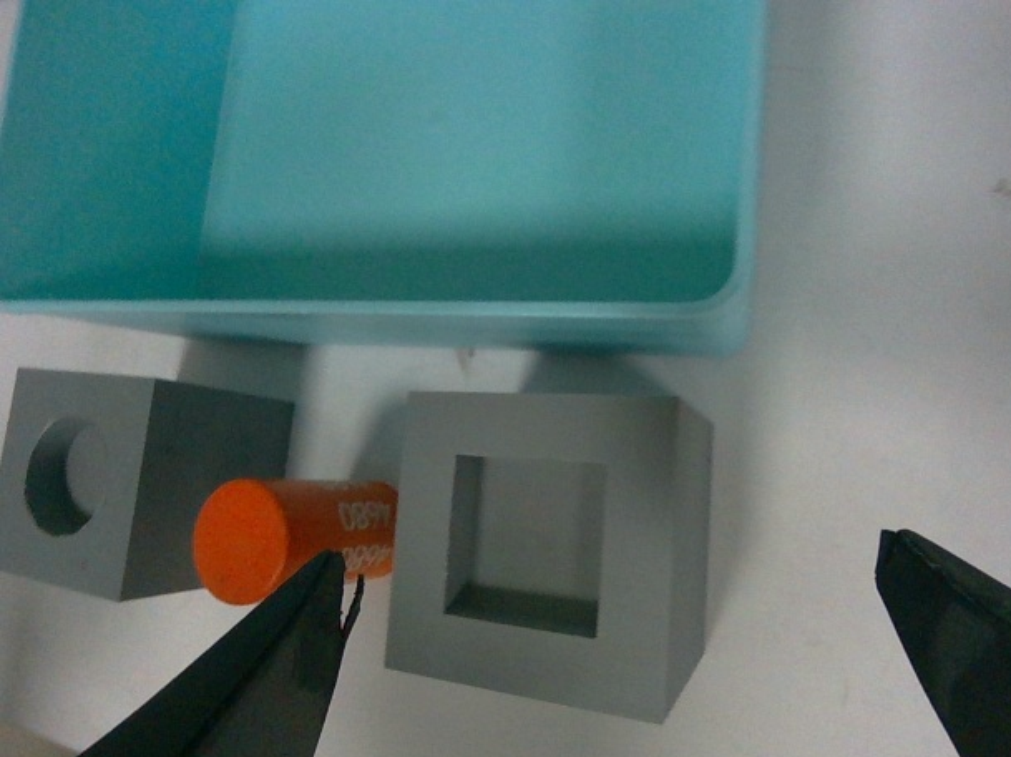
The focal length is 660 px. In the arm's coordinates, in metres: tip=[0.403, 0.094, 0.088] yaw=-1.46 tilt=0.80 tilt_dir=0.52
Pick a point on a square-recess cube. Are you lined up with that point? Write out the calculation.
Square-recess cube: at (548, 649)
Spot straight below the gripper: (686, 546)
Offset right in the picture ≈ -0.038 m
Offset up in the picture ≈ -0.029 m
Picture right, in the arm's axes = (cos(yaw), sin(yaw)) = (cos(-1.46), sin(-1.46)) = (0.111, -0.994)
Picture up, in the arm's axes = (-sin(yaw), cos(yaw)) = (0.994, 0.111)
Move = offset right * picture right + offset up * picture up = -0.038 * (0.111, -0.994) + (-0.029) * (0.994, 0.111) = (-0.033, 0.035) m
Goal = tip + move = (0.403, 0.094) + (-0.033, 0.035) = (0.370, 0.129) m
Distance to move = sqrt((-0.033)^2 + 0.035^2) = 0.048 m
Lined up (within 0.02 m)? 0.048 >= 0.02, so no
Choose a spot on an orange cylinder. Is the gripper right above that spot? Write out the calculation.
Orange cylinder: at (284, 535)
Spot straight below the gripper: (686, 546)
Offset right in the picture ≈ -0.140 m
Offset up in the picture ≈ 0.001 m
Picture right, in the arm's axes = (cos(yaw), sin(yaw)) = (cos(-1.46), sin(-1.46)) = (0.111, -0.994)
Picture up, in the arm's axes = (-sin(yaw), cos(yaw)) = (0.994, 0.111)
Move = offset right * picture right + offset up * picture up = -0.140 * (0.111, -0.994) + 0.001 * (0.994, 0.111) = (-0.015, 0.139) m
Goal = tip + move = (0.403, 0.094) + (-0.015, 0.139) = (0.388, 0.233) m
Distance to move = sqrt((-0.015)^2 + 0.139^2) = 0.140 m
Lined up (within 0.02 m)? 0.140 >= 0.02, so no
